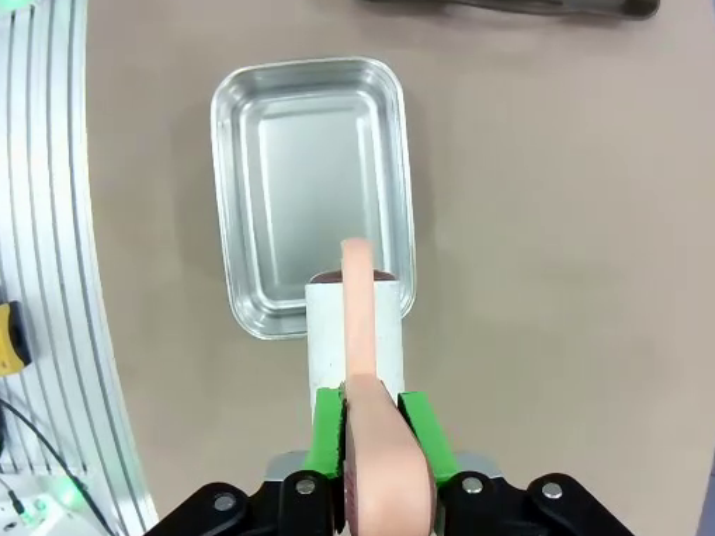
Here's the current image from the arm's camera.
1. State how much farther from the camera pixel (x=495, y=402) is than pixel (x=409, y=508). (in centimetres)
About 31.4 centimeters
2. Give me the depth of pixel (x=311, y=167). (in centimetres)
About 37.7 centimeters
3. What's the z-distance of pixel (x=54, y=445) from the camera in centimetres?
About 54.3 centimeters
